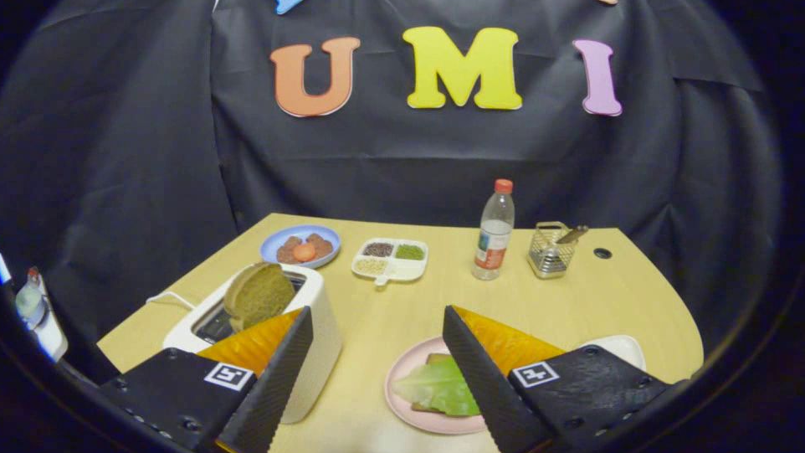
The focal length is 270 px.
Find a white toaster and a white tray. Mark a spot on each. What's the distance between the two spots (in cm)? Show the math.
White toaster: at (201, 328), depth ≈ 17.7 cm
White tray: at (402, 270), depth ≈ 52.1 cm
Offset in the image plane ≈ 21.0 cm
Depth offset = 52.1 − 17.7 = 34.4 cm
Straight-line distance = √(offset in the image plane² + depth offset²) = √(21.0² + 34.4²) = 40.3 cm
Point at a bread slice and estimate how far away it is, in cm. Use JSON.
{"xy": [261, 293], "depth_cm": 21.2}
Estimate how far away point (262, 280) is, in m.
0.219
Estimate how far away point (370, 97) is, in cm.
79.1
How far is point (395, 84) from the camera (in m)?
0.769
